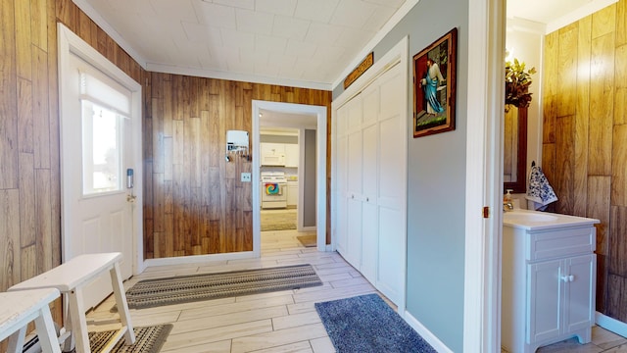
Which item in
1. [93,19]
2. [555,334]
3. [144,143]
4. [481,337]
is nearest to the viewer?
[481,337]

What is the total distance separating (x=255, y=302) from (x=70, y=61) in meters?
2.39

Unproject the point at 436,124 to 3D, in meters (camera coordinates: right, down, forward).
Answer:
(0.79, -0.34, 1.50)

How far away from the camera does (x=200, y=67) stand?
2930 mm

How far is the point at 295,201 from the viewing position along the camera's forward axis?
7.64 meters

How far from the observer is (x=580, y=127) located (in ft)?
6.47

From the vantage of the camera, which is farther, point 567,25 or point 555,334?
point 567,25

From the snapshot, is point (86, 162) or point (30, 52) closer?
point (30, 52)

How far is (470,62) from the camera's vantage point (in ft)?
4.17

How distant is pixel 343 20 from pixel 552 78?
6.55ft

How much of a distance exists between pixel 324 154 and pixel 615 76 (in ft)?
9.02

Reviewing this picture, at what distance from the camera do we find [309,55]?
2607 millimetres

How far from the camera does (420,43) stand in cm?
166

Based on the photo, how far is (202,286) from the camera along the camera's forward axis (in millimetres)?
2404

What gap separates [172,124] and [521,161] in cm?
379

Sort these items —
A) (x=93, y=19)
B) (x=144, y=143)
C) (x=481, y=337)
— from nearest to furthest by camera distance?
(x=481, y=337), (x=93, y=19), (x=144, y=143)

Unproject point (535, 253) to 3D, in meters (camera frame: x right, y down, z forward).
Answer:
(1.34, 0.47, 1.42)

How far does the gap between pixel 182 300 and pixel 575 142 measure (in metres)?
3.71

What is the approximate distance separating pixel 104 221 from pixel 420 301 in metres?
2.78

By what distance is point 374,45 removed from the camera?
2.28m

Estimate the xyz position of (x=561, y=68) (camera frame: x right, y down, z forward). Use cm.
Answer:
(222, -97, 210)

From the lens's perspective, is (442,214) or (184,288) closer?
(442,214)

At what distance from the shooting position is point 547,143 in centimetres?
219
